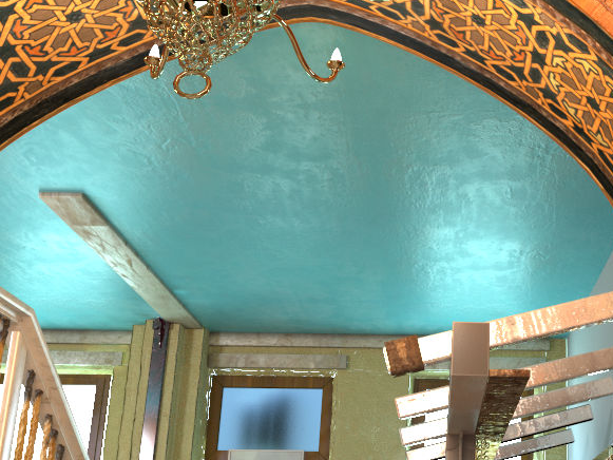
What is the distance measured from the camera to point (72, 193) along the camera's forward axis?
7.81 m

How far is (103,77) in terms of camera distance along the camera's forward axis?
511cm

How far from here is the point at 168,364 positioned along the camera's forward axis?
11.0 meters

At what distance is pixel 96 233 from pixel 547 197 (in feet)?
13.1

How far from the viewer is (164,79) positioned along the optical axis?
19.8ft

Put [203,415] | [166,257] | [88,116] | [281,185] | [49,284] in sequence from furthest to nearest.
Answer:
[203,415] > [49,284] > [166,257] > [281,185] > [88,116]

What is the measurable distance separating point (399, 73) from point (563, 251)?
130 inches

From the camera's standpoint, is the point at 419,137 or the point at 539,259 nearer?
the point at 419,137

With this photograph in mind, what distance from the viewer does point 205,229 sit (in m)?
8.34

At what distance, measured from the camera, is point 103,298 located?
34.3 feet

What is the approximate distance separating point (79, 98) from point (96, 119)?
1.48m

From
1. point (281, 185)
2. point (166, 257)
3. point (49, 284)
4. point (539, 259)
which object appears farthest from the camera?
point (49, 284)

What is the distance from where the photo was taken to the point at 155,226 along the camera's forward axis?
8.36 meters

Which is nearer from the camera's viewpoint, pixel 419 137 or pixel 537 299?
pixel 419 137

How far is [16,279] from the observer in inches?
395

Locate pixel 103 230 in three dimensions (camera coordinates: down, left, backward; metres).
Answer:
(0.03, 1.74, -8.43)

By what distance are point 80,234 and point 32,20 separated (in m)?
4.20

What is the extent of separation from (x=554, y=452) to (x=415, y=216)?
4423 mm

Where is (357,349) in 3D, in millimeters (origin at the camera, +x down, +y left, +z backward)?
(1491, -634, -11259)

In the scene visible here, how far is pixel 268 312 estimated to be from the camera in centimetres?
1063

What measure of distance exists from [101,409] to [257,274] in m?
3.45

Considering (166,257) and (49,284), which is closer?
(166,257)

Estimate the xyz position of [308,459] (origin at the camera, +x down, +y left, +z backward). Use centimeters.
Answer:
(280, -4, -1094)
